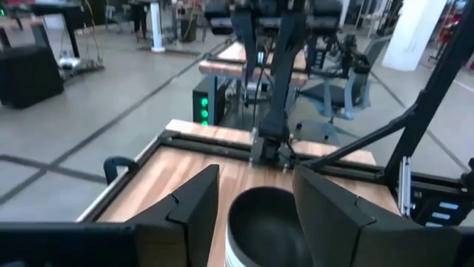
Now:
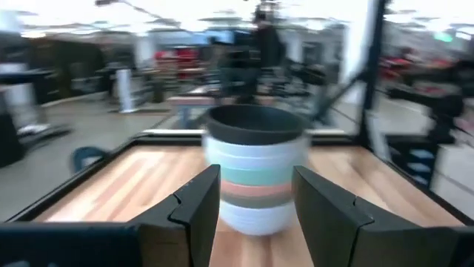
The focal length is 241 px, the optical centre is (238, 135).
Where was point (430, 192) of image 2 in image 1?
out of view
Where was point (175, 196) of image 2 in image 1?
on the gripper
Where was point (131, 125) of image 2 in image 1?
[160, 68]
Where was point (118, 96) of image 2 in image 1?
[150, 30]
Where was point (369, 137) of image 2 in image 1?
[398, 181]
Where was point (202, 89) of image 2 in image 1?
[234, 51]
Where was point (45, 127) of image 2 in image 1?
[78, 62]
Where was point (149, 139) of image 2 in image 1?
[176, 143]
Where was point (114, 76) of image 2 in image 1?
[147, 9]
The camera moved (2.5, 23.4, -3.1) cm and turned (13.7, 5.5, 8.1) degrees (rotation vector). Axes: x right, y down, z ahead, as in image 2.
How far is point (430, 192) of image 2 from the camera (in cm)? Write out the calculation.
Match in image 1: out of view, so can't triangulate
Depth by eye ≈ 49.1 cm
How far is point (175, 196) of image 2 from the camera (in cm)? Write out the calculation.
Match in image 1: it moves with the camera, so can't triangulate
Depth by eye ≈ 7.4 cm
